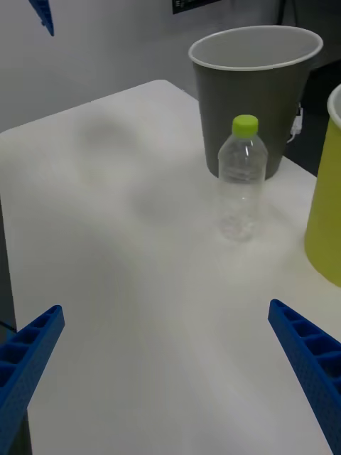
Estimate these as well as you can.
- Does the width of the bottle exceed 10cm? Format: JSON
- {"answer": false}
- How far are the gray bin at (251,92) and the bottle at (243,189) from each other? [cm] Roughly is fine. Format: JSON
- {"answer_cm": 15}
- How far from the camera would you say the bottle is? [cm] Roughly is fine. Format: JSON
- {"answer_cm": 39}
